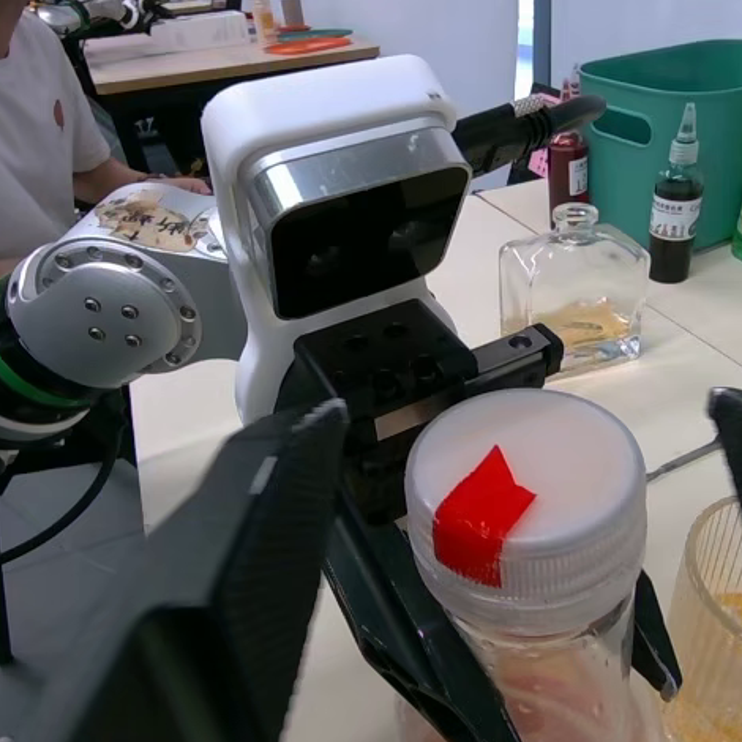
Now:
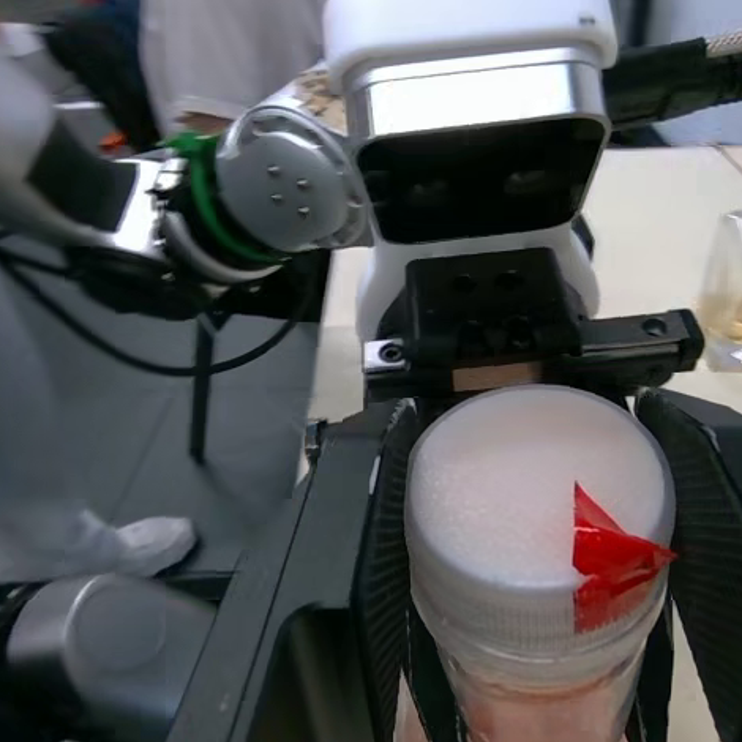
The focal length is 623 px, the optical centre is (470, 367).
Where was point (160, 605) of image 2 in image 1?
out of view
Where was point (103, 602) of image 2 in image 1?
out of view
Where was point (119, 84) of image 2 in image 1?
out of view
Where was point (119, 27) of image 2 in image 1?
out of view
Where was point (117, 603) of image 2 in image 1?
out of view
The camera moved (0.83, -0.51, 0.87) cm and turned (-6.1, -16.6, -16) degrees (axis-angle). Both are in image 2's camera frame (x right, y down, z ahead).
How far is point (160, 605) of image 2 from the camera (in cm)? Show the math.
Same point in image 1: out of view, so can't triangulate
Estimated depth: about 36.7 cm
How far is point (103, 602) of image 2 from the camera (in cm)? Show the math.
Same point in image 1: out of view, so can't triangulate
Estimated depth: about 35.2 cm
